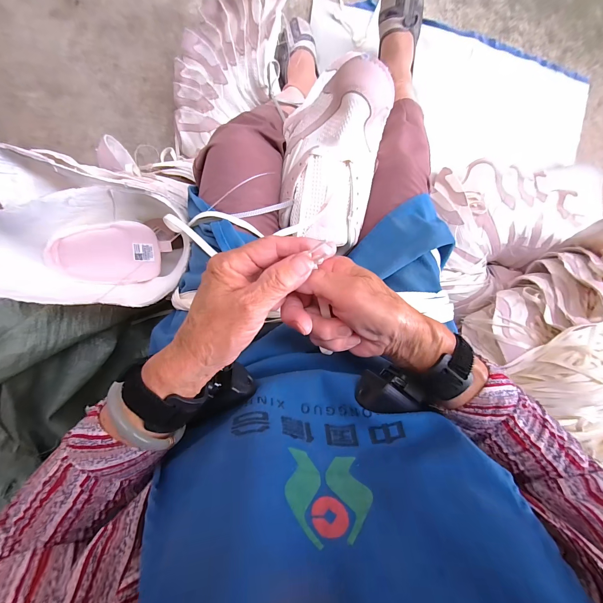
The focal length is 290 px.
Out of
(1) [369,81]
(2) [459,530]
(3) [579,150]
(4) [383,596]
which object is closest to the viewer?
(4) [383,596]

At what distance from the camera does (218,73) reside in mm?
503

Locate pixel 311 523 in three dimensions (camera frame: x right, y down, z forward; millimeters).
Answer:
(6, 144, 186)

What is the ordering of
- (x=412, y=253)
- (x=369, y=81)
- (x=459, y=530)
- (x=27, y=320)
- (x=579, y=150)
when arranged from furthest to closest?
(x=579, y=150) → (x=27, y=320) → (x=412, y=253) → (x=369, y=81) → (x=459, y=530)

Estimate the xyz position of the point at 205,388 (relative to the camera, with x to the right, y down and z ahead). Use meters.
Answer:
(-0.077, 0.070, 0.231)

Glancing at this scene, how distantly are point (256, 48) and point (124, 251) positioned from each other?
398 millimetres

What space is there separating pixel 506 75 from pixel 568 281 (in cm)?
59.7

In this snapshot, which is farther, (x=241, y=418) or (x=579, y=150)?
(x=579, y=150)

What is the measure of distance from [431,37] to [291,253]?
870 millimetres

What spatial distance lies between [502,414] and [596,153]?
1047 millimetres

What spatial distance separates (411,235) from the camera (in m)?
0.357

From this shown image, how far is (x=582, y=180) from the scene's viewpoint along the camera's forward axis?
30.12 inches

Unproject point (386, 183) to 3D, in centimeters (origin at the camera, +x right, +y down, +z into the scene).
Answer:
(11.0, -15.3, 37.2)

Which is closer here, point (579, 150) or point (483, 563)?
point (483, 563)

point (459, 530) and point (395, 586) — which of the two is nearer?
point (395, 586)

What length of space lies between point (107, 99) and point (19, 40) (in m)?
0.195

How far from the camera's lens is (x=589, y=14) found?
30.65 inches

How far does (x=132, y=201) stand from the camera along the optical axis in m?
0.364

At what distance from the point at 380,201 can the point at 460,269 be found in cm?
35.3

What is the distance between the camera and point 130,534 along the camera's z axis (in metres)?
0.192

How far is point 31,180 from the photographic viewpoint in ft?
1.042

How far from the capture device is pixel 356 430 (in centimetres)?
25.3

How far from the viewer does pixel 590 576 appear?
15.5 cm
